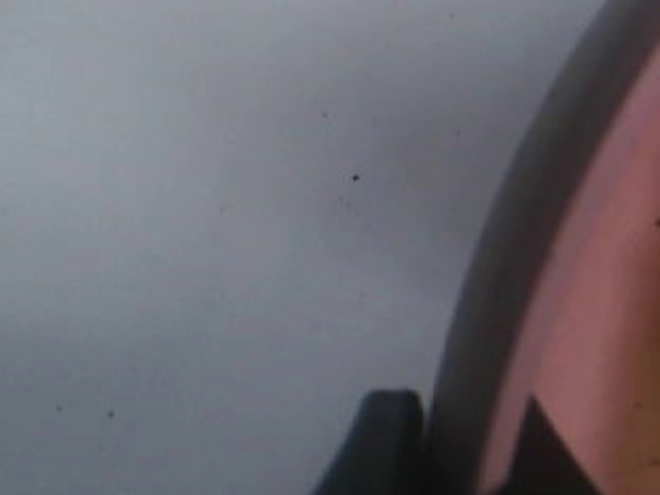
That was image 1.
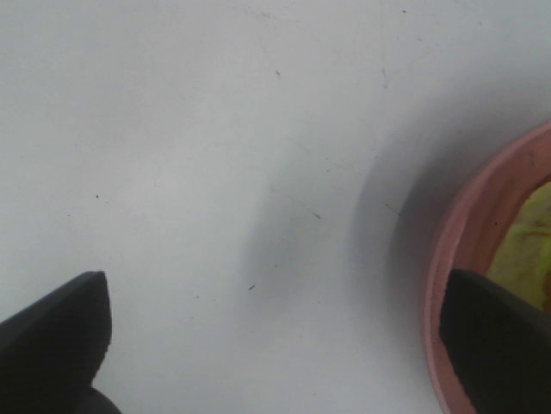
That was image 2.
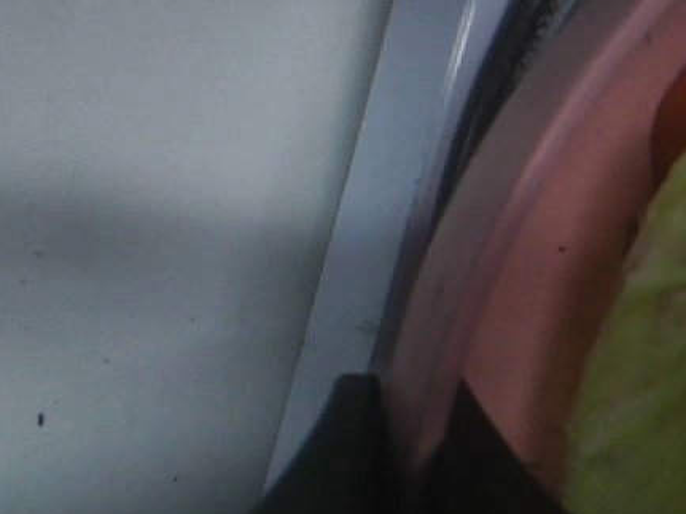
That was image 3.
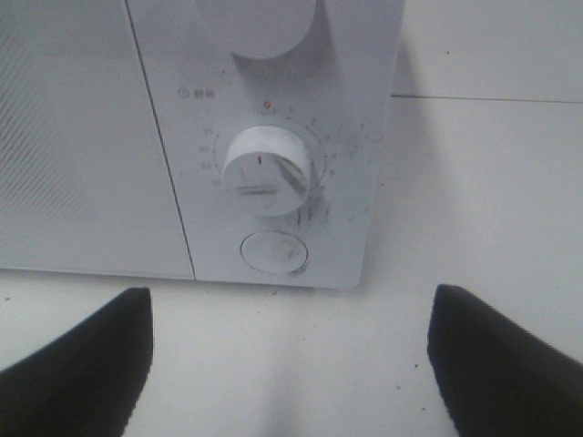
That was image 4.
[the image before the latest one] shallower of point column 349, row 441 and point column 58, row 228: point column 349, row 441
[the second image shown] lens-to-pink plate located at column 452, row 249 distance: 22.9 cm
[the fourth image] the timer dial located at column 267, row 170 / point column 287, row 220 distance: 4.8 cm
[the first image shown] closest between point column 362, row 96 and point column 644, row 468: point column 644, row 468
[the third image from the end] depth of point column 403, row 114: 23.8 cm
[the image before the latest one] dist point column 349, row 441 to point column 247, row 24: 11.1 cm
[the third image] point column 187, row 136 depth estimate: 17.5 cm
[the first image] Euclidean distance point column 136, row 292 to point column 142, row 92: 4.7 cm
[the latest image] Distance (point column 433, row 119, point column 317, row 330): 25.3 cm
